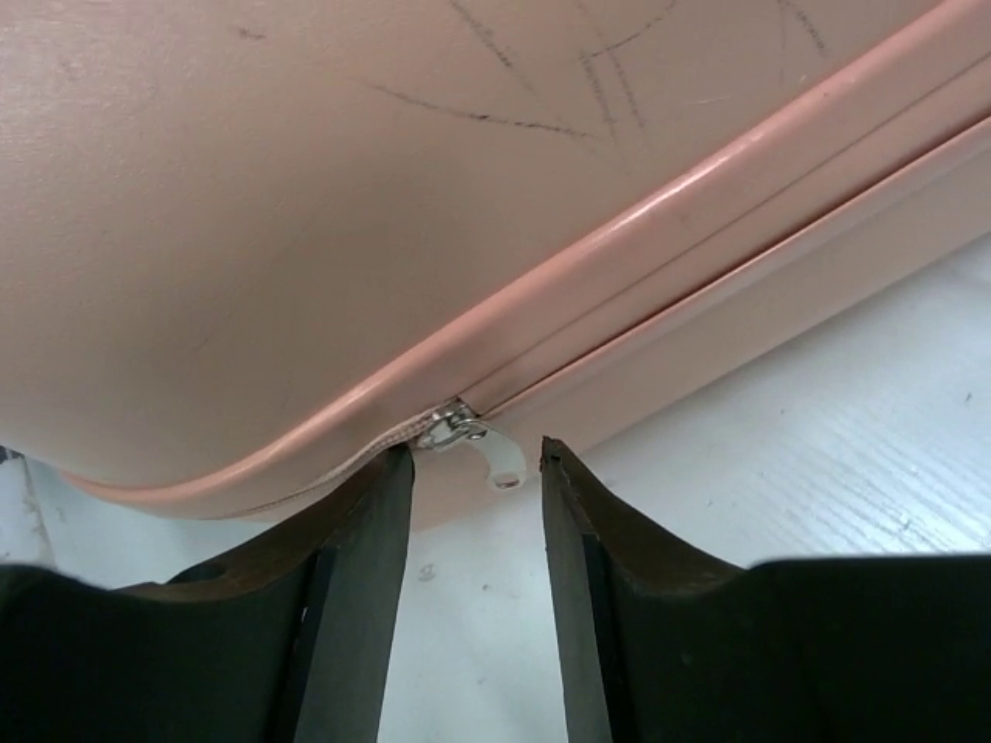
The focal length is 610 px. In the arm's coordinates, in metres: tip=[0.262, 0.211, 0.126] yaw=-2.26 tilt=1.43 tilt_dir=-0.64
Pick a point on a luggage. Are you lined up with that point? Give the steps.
Luggage: at (315, 236)
Where the gripper would land if it went straight down: (477, 455)
Offset right in the picture ≈ -0.003 m
Offset up in the picture ≈ 0.011 m
Picture right, in the arm's axes = (cos(yaw), sin(yaw)) = (cos(-2.26), sin(-2.26)) = (-0.636, -0.772)
Picture up, in the arm's axes = (-sin(yaw), cos(yaw)) = (0.772, -0.636)
Move = offset right · picture right + offset up · picture up = -0.003 · (-0.636, -0.772) + 0.011 · (0.772, -0.636) = (0.010, -0.005) m
Goal = tip + move = (0.262, 0.211) + (0.010, -0.005) = (0.272, 0.206) m
Distance to move = √(0.010² + (-0.005)²) = 0.011 m
Lined up (within 0.02 m)? 0.011 < 0.02, so yes
